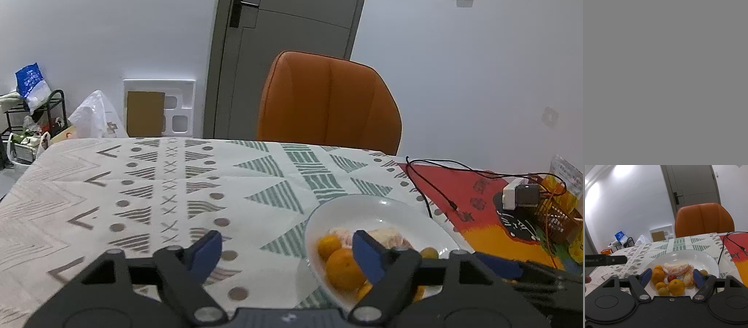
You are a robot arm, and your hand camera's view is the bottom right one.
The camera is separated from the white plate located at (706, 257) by 0.8 feet.
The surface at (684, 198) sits 4.7 feet from the camera.
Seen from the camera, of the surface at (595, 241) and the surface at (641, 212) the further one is the surface at (595, 241).
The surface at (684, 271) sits 0.8 feet from the camera.
